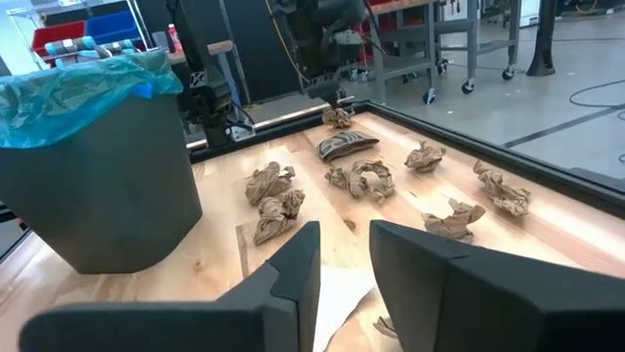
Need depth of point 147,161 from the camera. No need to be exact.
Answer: 0.37 m.
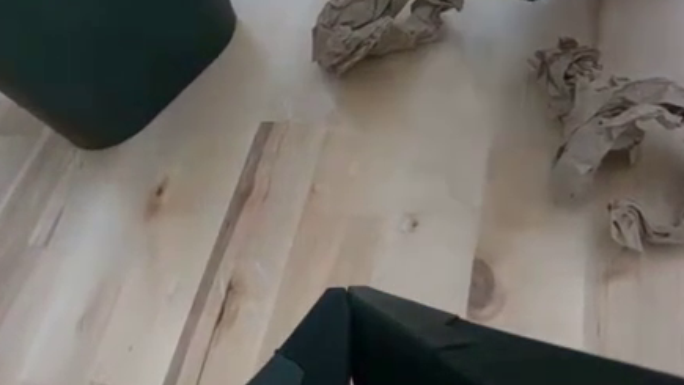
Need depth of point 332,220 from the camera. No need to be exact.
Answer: 0.26 m.
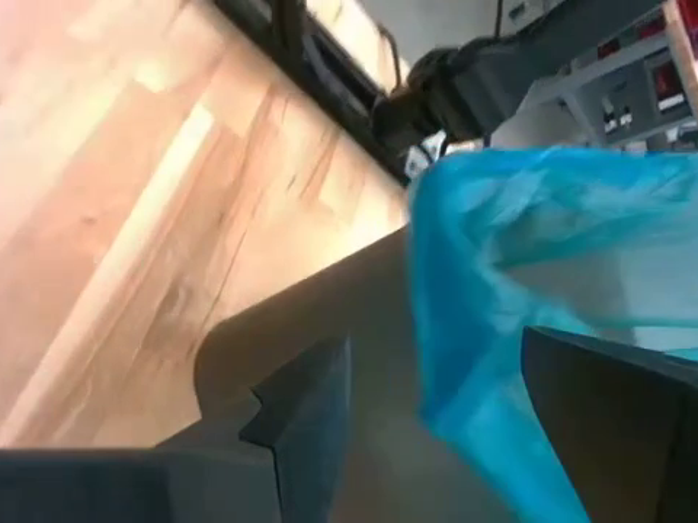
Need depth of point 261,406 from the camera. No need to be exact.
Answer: 0.07 m.
